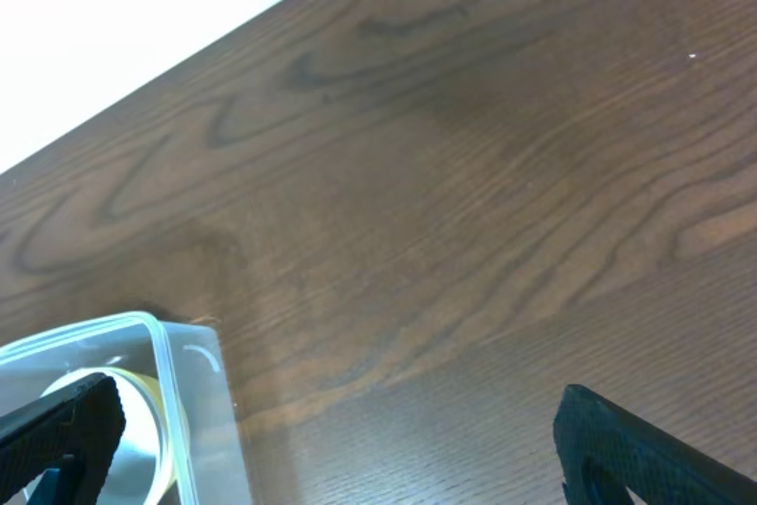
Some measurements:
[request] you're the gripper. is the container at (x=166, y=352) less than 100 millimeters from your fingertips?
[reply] Nope.
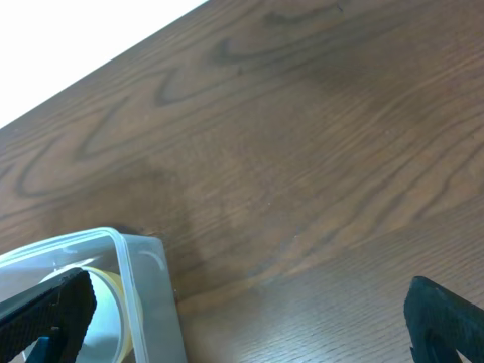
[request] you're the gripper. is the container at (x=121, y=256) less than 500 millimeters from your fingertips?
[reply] Yep.
